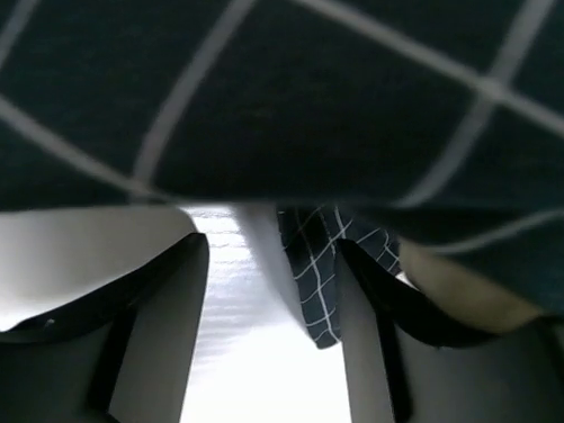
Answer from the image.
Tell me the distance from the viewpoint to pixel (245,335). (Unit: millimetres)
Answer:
The distance between the lens and pixel (245,335) is 181 mm.
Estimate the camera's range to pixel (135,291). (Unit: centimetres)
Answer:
The distance from the camera to pixel (135,291) is 9.5 cm.
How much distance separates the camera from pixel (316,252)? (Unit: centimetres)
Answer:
The range from the camera to pixel (316,252) is 16.3 cm.
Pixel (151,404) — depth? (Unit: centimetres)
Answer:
The depth of pixel (151,404) is 9.3 cm.
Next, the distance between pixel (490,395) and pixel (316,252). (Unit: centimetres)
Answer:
The segment joining pixel (490,395) and pixel (316,252) has a length of 12.0 cm.
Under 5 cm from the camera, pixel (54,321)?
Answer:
no
